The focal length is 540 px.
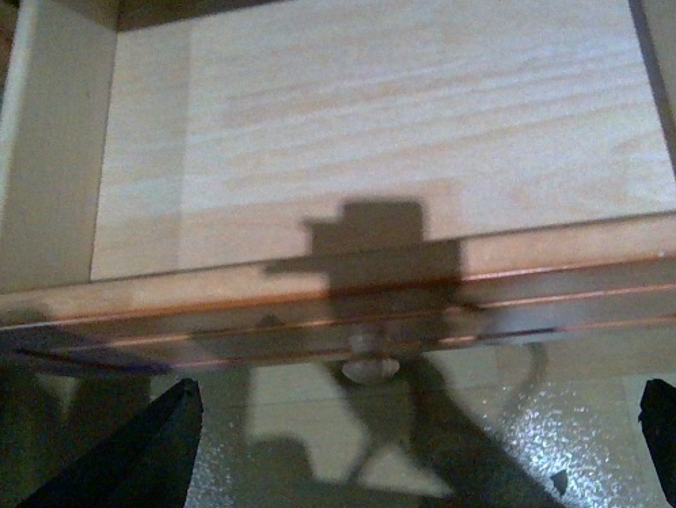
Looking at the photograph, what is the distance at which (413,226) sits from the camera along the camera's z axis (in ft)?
0.965

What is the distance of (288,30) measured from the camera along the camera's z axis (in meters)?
0.357

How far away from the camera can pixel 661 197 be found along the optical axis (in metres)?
0.268

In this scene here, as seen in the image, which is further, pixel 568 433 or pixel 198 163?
pixel 568 433

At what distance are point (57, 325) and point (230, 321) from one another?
0.059m

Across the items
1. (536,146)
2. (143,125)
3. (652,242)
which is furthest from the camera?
(143,125)

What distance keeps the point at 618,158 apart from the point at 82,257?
12.01 inches

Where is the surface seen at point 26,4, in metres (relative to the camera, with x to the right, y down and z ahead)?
(-0.169, -0.135, 0.310)

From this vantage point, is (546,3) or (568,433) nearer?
(546,3)

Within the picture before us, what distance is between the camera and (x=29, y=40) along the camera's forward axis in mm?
307

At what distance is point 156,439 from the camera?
0.082 metres

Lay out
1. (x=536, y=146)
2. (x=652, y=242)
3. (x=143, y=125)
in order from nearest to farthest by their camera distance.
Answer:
(x=652, y=242) < (x=536, y=146) < (x=143, y=125)

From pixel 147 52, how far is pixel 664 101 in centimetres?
32.2

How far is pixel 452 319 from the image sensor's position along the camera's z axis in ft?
0.735

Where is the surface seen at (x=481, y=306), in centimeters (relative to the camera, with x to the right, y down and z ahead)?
(5.5, 2.0, 20.3)

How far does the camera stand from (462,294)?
18.3cm

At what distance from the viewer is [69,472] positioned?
0.075 metres

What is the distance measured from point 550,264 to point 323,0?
0.270 meters

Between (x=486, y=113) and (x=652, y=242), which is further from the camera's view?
(x=486, y=113)

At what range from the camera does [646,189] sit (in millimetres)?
271

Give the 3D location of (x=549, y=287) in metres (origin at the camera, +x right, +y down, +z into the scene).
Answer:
(0.072, 0.011, 0.179)

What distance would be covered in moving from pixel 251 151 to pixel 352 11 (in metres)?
0.113

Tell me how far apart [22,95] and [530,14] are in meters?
0.287
